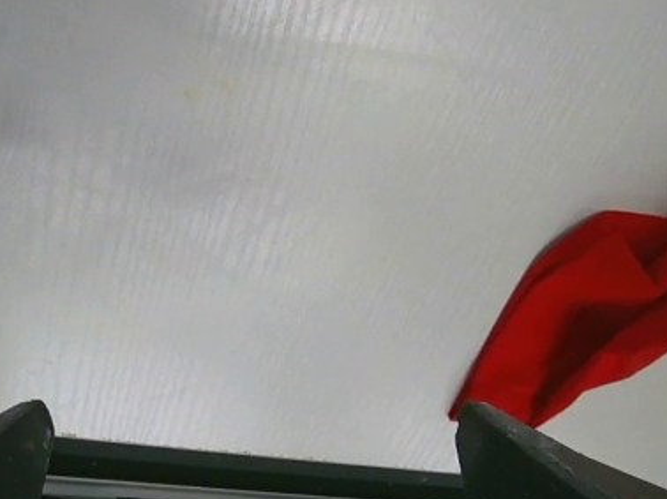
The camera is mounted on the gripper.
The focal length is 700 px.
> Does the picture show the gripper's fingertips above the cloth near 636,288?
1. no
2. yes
1. no
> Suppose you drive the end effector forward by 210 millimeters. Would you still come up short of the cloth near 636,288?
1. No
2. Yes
1. No
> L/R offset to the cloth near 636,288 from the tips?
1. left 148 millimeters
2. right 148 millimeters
2. right 148 millimeters
